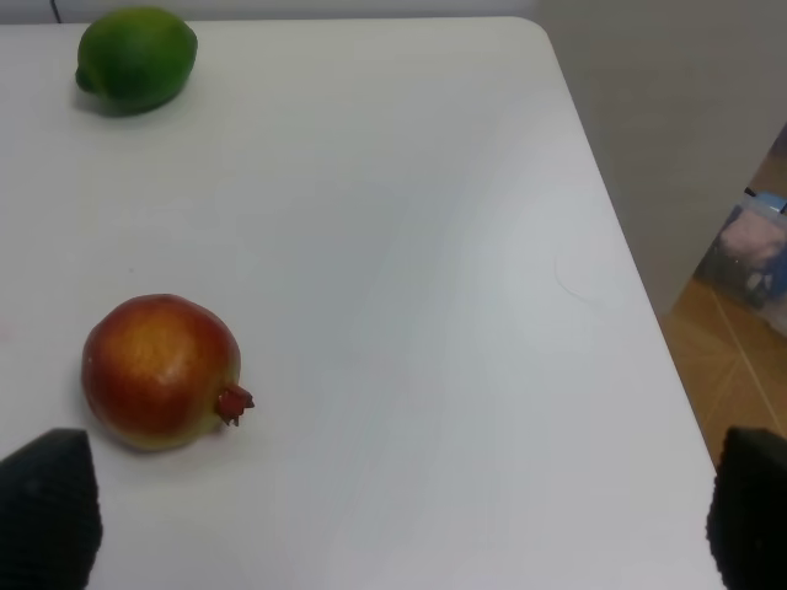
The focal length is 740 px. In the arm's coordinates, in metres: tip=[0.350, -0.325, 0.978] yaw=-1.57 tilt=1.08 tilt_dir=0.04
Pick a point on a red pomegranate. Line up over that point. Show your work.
Red pomegranate: pixel (161, 369)
Going straight down, the gripper lands: below the picture
Offset right in the picture: about -0.121 m
Offset up in the picture: about 0.138 m
Picture right, in the arm's axes = (cos(yaw), sin(yaw)) = (cos(-1.57), sin(-1.57)) = (0.001, -1.000)
Picture up, in the arm's axes = (-sin(yaw), cos(yaw)) = (1.000, 0.001)
Move = offset right * picture right + offset up * picture up = -0.121 * (0.001, -1.000) + 0.138 * (1.000, 0.001) = (0.138, 0.121) m
Goal = tip + move = (0.350, -0.325) + (0.138, 0.121) = (0.488, -0.204) m
Length of the move = sqrt(0.138^2 + 0.121^2) = 0.184 m
Lined up before moving (within 0.02 m)? 0.184 >= 0.02, so no
